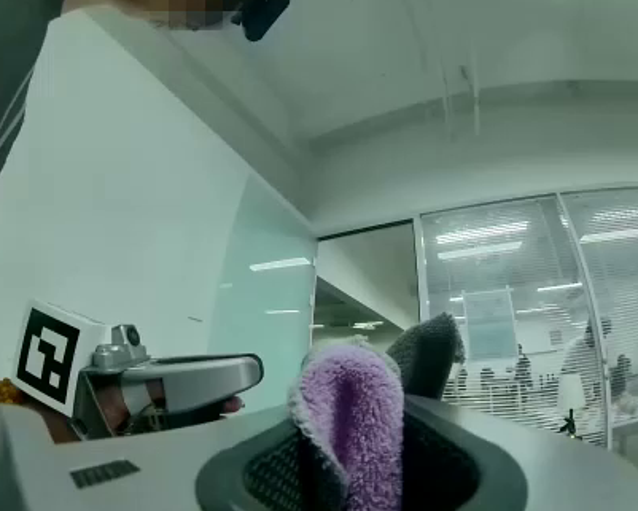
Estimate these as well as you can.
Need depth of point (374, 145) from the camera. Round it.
7 ft.
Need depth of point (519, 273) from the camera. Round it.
4 ft.
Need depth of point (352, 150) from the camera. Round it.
8 ft.
